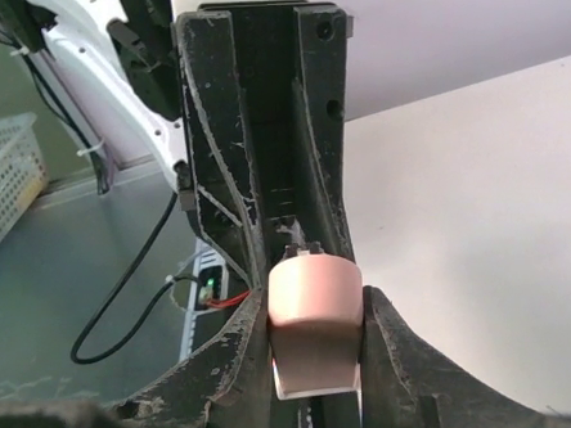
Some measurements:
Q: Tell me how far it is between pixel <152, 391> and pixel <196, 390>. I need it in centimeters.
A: about 0.6 centimeters
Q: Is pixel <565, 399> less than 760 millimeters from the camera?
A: yes
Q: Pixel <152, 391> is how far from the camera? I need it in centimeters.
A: about 8.1 centimeters
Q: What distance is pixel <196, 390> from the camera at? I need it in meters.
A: about 0.081 meters
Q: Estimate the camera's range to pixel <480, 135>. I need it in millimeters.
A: about 645 millimeters
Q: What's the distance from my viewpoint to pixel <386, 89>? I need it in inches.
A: about 31.7 inches
